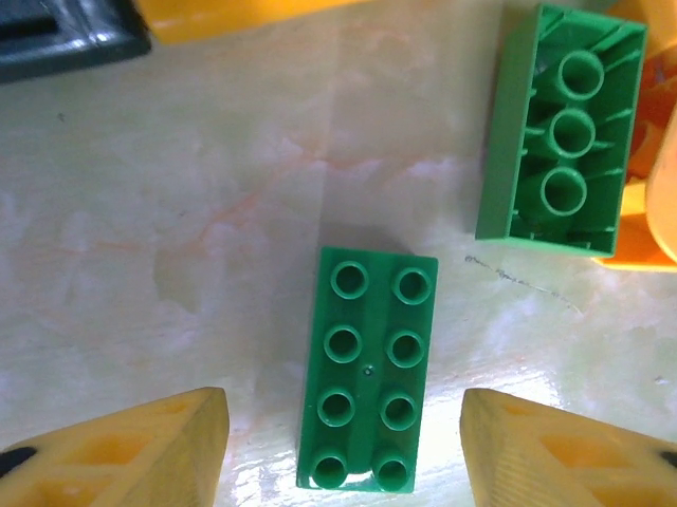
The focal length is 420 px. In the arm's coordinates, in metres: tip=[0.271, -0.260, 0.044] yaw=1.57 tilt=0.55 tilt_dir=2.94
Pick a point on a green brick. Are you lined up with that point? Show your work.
Green brick: pixel (368, 364)
Where the gripper would land: (338, 370)
Gap right in the picture ≈ 0.008 m
Gap up in the picture ≈ 0.001 m
Picture right, in the arm's axes = (cos(yaw), sin(yaw)) = (cos(1.57), sin(1.57)) = (0.001, 1.000)
Picture up, in the arm's axes = (-sin(yaw), cos(yaw)) = (-1.000, 0.001)
Move = gap right × picture right + gap up × picture up = 0.008 × (0.001, 1.000) + 0.001 × (-1.000, 0.001) = (-0.001, 0.008) m
Target = tip + move = (0.271, -0.260) + (-0.001, 0.008) = (0.270, -0.252) m
Length of the move = √((-0.001)² + 0.008²) = 0.008 m
Lined up (within 0.02 m)? 0.008 < 0.02, so yes
